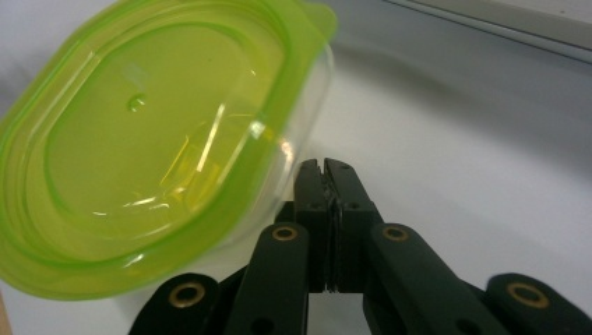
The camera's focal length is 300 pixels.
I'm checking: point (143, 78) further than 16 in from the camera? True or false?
false
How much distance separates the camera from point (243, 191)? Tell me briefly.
The depth of point (243, 191) is 121 mm.
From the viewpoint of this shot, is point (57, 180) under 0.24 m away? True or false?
true
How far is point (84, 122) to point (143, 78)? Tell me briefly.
The estimated distance from point (143, 78) to point (84, 122) is 43 mm.
